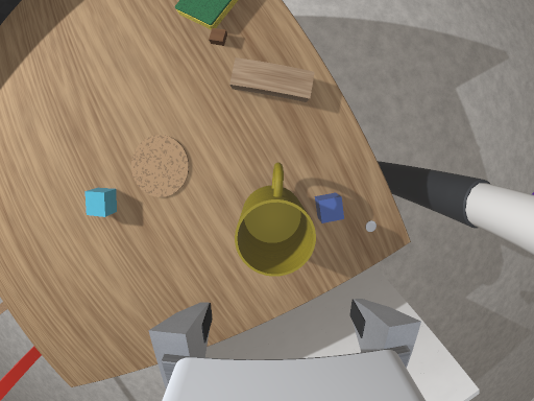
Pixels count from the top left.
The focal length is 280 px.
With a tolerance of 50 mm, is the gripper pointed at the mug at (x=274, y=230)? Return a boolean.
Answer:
True
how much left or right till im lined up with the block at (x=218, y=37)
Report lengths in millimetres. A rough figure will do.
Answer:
left 75
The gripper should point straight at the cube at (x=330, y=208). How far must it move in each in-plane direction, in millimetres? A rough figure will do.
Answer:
right 80 and up 15
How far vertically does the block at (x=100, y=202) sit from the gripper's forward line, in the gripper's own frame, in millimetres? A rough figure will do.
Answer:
up 25
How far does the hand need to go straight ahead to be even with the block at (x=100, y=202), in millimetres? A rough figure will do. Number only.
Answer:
218
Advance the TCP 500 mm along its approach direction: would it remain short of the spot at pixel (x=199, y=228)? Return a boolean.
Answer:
False
